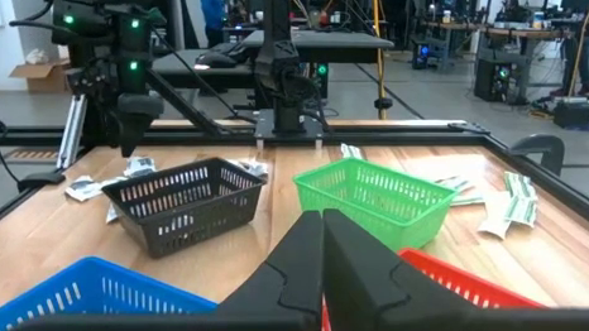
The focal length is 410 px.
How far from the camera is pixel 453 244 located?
0.451 m

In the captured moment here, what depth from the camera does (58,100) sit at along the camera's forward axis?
3.709 meters

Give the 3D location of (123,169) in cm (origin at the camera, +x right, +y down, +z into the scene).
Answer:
(-27.2, 0.7, 64.5)

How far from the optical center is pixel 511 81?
3859mm

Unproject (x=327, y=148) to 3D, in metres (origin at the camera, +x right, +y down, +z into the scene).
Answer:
(0.061, -0.031, 0.751)

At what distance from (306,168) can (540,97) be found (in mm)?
3887

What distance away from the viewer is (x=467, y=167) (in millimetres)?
663

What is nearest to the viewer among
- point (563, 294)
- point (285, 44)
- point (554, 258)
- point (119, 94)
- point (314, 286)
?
point (314, 286)

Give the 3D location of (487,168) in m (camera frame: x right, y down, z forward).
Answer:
(0.309, 0.005, 0.663)

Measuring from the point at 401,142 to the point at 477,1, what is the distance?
379.2 centimetres

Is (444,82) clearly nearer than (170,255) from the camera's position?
No

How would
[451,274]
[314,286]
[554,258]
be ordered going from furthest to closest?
[554,258] > [451,274] > [314,286]

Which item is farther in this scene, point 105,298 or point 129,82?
point 129,82

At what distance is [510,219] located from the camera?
0.492m

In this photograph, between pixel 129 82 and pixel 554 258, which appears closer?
pixel 554 258

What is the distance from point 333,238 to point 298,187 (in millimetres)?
385

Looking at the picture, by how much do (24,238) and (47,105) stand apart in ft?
11.904

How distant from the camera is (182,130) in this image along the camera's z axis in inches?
31.22

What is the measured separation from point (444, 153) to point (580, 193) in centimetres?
22.5

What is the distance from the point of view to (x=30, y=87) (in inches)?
155.74

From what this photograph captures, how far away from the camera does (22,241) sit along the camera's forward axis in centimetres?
44.9

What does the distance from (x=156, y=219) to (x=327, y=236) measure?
337 millimetres

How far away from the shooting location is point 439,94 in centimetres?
401.5
